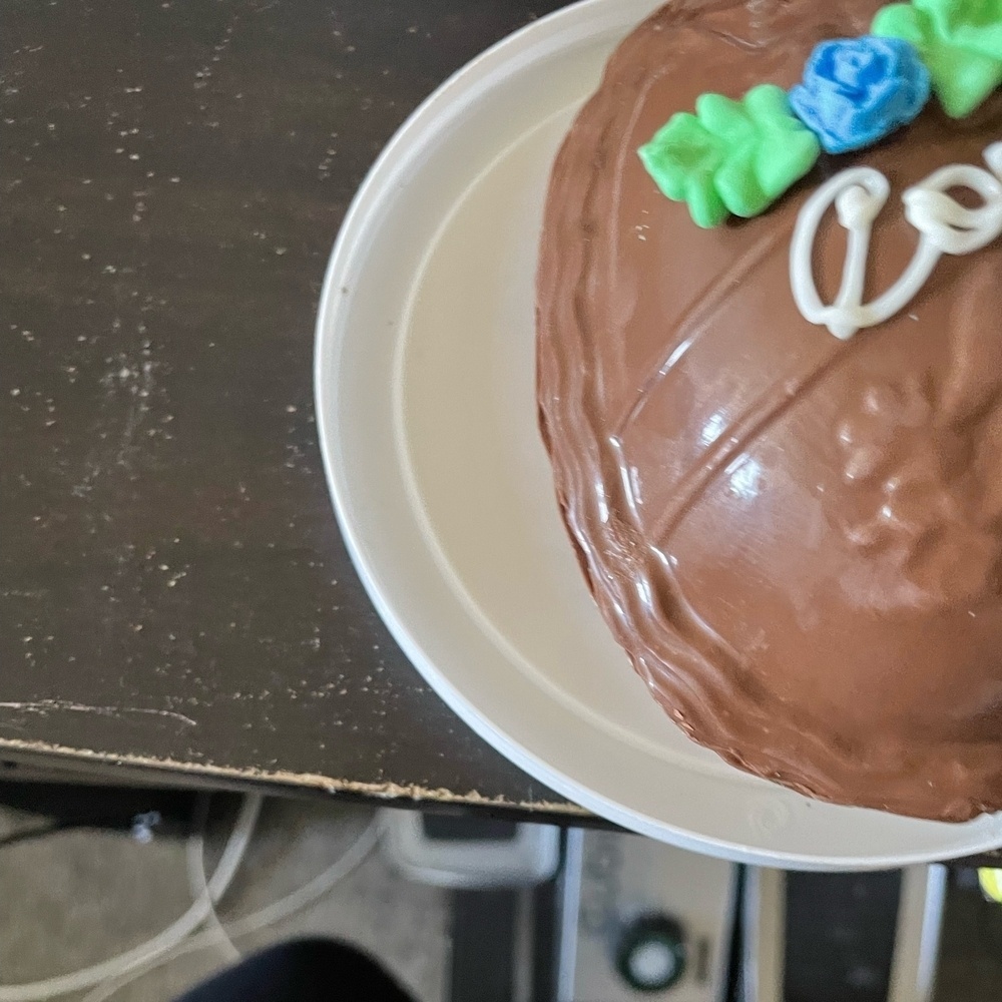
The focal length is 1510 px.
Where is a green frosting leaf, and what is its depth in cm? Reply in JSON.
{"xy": [730, 154], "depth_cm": 28.5}
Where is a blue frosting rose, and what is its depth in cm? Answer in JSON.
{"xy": [861, 90], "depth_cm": 27.4}
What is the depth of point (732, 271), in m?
0.29
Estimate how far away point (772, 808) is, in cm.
36.6
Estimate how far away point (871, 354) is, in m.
0.28
